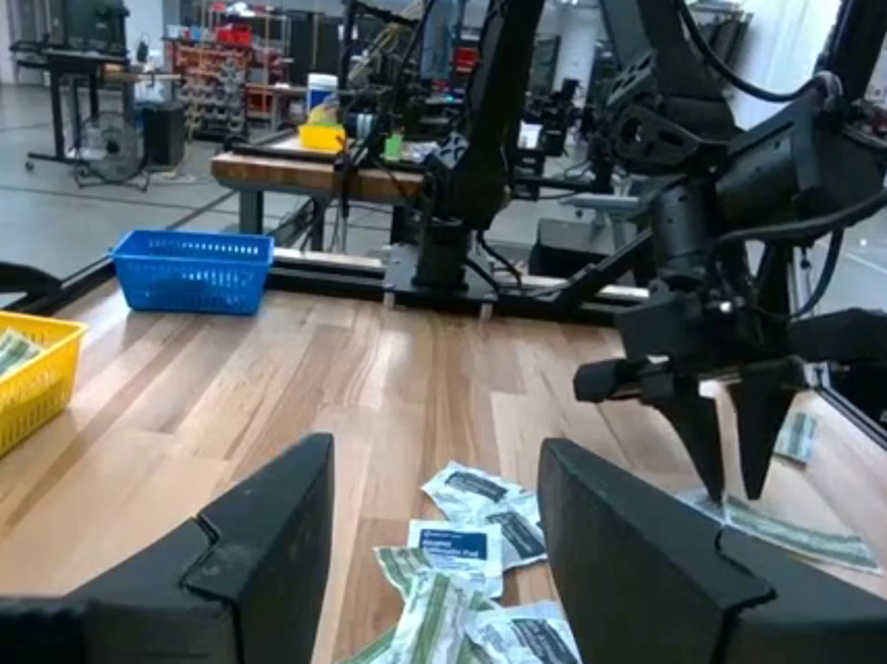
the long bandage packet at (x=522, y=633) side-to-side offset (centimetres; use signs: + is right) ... +5.3
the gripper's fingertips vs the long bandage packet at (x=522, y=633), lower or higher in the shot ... higher
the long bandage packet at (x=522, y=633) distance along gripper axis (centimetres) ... 15.7
